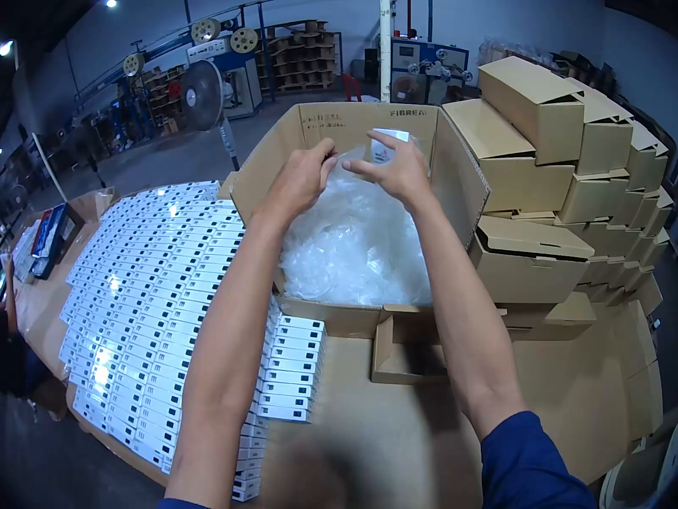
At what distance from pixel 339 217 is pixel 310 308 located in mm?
188

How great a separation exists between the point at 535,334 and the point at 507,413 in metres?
0.369

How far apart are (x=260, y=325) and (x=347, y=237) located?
0.828 ft

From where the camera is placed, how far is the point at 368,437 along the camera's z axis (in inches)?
15.98

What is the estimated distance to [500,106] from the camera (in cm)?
32.2

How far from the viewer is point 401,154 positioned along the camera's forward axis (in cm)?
32.8

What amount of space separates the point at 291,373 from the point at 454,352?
0.281 m

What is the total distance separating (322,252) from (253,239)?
0.578ft

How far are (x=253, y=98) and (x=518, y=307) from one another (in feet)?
15.640

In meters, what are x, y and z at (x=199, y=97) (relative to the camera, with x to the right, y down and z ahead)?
(-0.771, -0.870, 1.103)

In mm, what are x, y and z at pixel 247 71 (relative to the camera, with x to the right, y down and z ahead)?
(-1485, -2964, 3274)

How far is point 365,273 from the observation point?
489 mm

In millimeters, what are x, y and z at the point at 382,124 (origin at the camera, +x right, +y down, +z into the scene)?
(86, -259, 470)

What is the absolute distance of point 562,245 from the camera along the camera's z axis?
264mm

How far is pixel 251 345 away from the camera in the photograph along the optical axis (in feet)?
0.870

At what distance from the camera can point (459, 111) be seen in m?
0.373

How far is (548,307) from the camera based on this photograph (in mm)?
389

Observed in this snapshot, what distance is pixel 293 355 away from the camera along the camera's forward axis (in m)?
0.441
